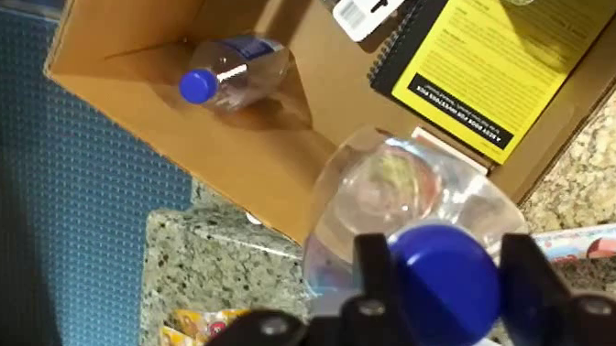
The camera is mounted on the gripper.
The yellow book seen at (499, 62) and the surface at (114, 343): how much farther off is the second one (meters)? A rough figure will do.
About 1.45 m.

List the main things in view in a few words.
Cardboard box, two plastic bottles, yellow spiral-bound book, gripper, speckled stone surface, blue textured surface, colorful packaging

Along the viewing direction, how far away is the surface at (220, 116) (meters)? A rough figure will do.
About 0.70 m.

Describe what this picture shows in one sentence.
A gripper holds a clear plastic bottle with a blue cap near an open cardboard box that contains another bottle and a yellow spiral-bound book.

How much distance separates the camera from the surface at (418, 327) (meters)? A rough figure will do.
About 0.16 m.

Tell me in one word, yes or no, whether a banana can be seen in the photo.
No

I'd like to know the distance between the surface at (418, 327) and the yellow book seen at (499, 62). Answer in meters. A rough figure will do.
About 0.56 m.

